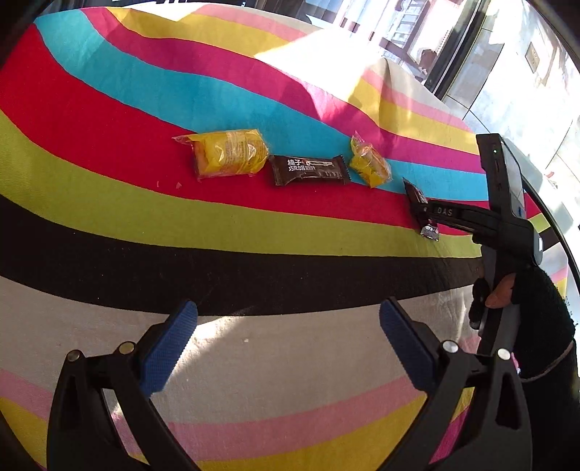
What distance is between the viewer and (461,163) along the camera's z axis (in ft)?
1.060

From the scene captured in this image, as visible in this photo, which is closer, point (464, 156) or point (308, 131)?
point (308, 131)

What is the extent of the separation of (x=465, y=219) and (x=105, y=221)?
28.5cm

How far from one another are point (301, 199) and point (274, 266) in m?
0.079

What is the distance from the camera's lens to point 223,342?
107 millimetres

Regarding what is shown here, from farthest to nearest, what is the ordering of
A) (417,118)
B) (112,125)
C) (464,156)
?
(464,156) > (417,118) > (112,125)

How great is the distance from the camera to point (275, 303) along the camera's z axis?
0.132m

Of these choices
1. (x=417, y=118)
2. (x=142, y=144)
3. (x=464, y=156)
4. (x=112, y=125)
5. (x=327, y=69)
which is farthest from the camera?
(x=464, y=156)

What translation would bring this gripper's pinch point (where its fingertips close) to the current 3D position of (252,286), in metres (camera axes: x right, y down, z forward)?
(-0.022, -0.005, 0.003)

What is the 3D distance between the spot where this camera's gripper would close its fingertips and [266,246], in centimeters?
4.2

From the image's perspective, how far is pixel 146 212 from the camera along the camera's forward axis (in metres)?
0.135

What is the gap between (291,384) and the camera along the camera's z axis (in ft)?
0.336

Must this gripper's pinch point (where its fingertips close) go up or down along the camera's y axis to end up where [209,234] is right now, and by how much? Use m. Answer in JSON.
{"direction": "up", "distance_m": 0.037}

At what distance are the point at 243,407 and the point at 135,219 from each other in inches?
5.31

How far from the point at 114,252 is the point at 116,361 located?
84 millimetres

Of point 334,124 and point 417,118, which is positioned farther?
point 417,118

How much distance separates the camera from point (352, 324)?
0.138 m

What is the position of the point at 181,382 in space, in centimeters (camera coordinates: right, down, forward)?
(-5.4, 7.2, 8.5)

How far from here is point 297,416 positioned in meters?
0.091

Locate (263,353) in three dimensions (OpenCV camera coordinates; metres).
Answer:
(-0.014, 0.063, 0.110)

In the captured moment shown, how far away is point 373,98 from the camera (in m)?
0.244

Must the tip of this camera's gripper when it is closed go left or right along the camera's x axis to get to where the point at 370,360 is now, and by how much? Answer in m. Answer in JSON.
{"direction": "right", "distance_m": 0.054}

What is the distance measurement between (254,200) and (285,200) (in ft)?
0.091

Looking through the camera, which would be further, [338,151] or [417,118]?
[417,118]

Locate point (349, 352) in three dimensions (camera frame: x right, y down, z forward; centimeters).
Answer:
(3.9, 7.2, 12.4)

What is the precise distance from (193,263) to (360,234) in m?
0.145

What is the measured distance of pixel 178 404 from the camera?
0.252 ft
